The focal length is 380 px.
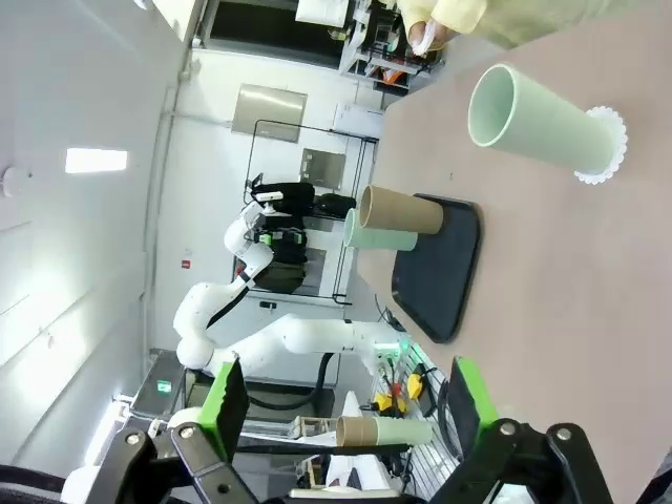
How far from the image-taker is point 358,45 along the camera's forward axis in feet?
9.248

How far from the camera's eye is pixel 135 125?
3104 millimetres

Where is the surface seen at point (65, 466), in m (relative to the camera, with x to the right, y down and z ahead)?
(-2.137, 1.581, 2.119)

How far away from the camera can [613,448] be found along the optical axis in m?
0.281

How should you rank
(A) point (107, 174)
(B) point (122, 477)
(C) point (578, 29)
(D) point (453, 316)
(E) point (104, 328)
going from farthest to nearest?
1. (E) point (104, 328)
2. (A) point (107, 174)
3. (D) point (453, 316)
4. (C) point (578, 29)
5. (B) point (122, 477)

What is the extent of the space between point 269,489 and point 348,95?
4331mm

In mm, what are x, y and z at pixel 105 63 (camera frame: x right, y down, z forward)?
(-1701, -1471, 2133)

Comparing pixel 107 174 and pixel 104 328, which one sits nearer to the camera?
pixel 107 174

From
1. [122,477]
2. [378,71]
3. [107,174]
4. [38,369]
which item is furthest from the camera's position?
[378,71]

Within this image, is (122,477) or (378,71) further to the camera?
(378,71)

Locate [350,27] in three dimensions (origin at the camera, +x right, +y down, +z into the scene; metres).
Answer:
(0.111, -2.244, 3.122)

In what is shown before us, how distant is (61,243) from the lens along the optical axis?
2.113 meters

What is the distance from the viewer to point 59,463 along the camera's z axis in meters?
2.021

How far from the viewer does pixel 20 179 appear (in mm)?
1511

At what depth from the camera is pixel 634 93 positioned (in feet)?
0.968

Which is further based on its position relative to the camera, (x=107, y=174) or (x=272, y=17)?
(x=272, y=17)

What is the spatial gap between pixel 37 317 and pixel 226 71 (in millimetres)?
3437

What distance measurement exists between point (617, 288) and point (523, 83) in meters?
0.229

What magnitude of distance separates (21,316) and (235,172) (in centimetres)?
303.6

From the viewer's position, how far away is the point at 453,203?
68.9 centimetres

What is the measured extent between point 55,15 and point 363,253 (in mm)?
2115

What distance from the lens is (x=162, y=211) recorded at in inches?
168.54

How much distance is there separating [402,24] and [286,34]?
6.570 feet
